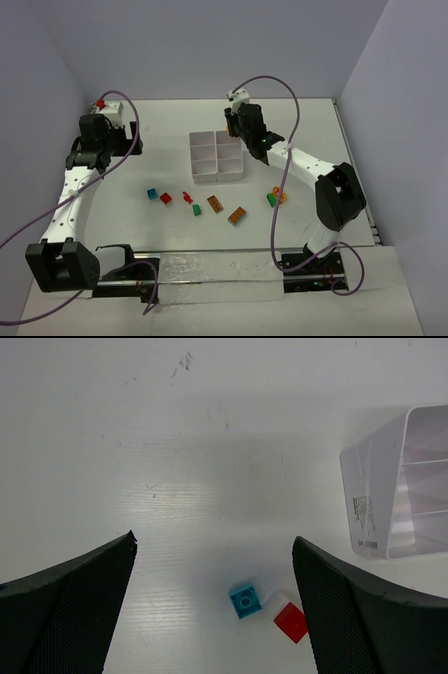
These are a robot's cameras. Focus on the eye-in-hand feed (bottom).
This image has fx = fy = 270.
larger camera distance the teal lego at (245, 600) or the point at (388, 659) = The teal lego at (245, 600).
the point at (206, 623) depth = 35 centimeters.
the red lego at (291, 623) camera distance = 32 centimeters.
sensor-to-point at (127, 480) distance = 35 centimeters.
